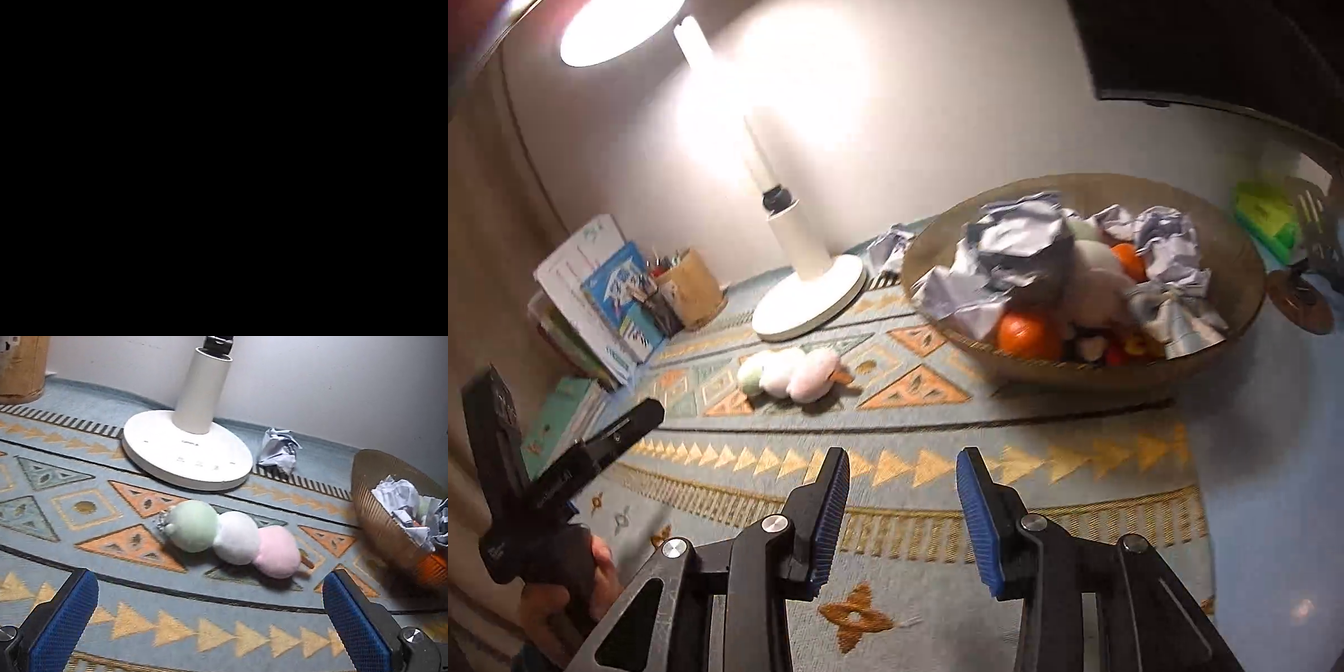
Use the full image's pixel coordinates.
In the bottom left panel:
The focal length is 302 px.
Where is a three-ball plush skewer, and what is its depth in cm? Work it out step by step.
Location: (236, 538)
Edge pixels: (231, 563), (246, 514)
Size in the image = √((246 - 231)² + (563 - 514)²) = 51 px
Real size ≈ 4.2 cm
Depth = focal length · real size / size in the image = 302 · 4.2 / 51 = 24.9 cm
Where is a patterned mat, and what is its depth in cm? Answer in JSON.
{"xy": [15, 553], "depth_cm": 17.9}
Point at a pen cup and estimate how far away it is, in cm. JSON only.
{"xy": [17, 357], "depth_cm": 29.4}
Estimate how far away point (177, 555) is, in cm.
23.1
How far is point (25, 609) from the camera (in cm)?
15.1
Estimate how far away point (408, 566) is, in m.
0.23
